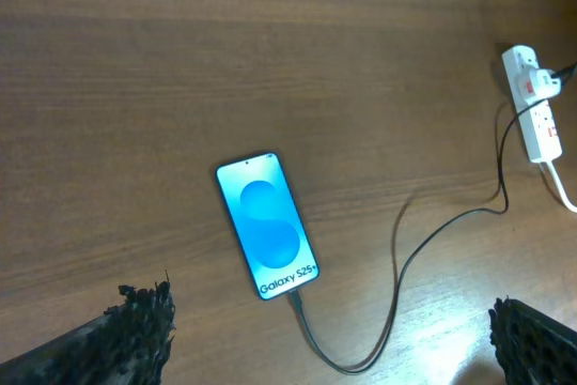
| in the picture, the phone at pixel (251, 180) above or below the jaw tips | above |
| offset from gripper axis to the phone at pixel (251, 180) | left by 4 inches, down by 4 inches |
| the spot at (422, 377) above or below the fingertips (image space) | below |
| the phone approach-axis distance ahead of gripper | 12 inches |
